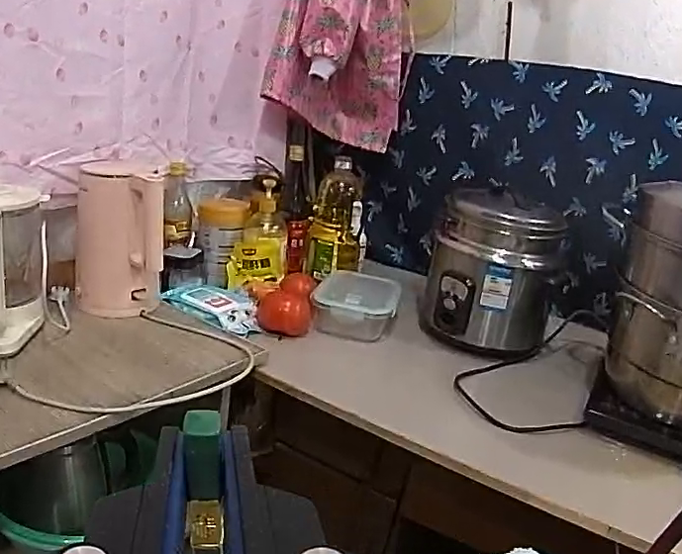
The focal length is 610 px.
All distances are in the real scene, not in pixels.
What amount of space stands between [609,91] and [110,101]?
37.70 inches

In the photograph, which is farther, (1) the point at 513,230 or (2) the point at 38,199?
(1) the point at 513,230

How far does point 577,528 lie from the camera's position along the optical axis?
2.369 feet

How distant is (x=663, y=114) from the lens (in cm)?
104.2

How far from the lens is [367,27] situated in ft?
4.066

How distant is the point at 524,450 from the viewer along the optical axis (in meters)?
0.801

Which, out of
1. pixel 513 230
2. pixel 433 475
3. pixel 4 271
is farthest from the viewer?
pixel 513 230

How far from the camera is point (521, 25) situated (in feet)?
4.158

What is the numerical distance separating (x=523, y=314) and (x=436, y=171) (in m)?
0.450

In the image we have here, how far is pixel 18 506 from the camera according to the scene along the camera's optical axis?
0.818 m

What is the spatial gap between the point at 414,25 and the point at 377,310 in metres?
0.728

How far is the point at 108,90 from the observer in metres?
0.996

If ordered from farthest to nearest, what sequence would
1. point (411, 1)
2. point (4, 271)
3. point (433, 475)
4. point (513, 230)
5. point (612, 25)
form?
point (411, 1)
point (612, 25)
point (513, 230)
point (433, 475)
point (4, 271)

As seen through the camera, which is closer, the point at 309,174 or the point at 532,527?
the point at 532,527

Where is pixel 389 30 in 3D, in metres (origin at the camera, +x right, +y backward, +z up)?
(0.123, -1.250, 0.530)

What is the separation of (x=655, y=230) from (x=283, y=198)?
0.775 metres

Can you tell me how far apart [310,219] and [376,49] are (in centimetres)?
40.0

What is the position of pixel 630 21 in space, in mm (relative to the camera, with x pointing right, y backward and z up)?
(651, -1132, 535)

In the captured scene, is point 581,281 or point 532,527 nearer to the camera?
point 532,527

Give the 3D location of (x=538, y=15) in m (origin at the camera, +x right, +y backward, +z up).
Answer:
(0.471, -1.240, 0.576)

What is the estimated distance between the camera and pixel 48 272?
3.247ft

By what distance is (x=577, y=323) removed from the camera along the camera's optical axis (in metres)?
1.299

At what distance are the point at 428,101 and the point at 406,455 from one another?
2.549 feet
